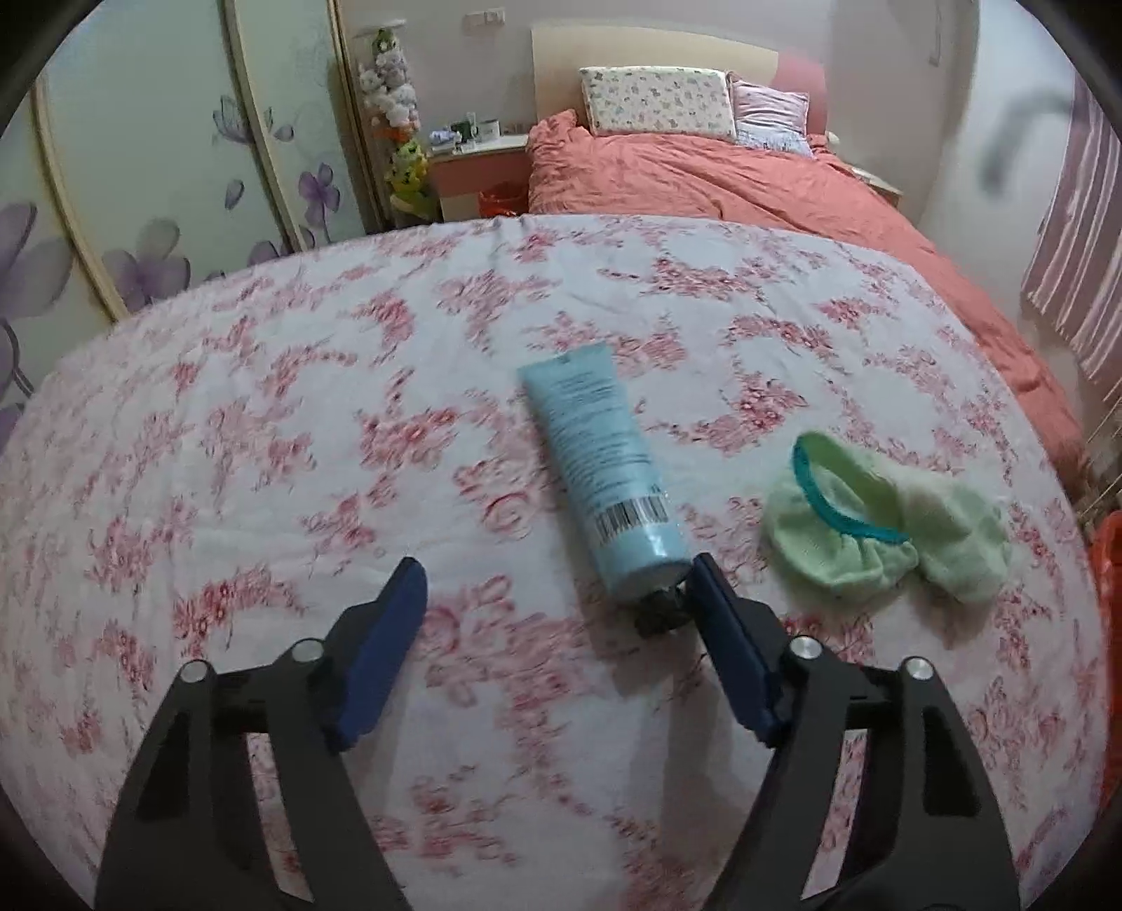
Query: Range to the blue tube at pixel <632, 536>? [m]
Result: 0.112 m
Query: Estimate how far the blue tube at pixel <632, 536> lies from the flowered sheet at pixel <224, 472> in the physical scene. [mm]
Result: 177 mm
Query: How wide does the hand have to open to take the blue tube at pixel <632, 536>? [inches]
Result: 1.1 in
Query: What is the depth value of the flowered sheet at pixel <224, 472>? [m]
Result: 0.153 m
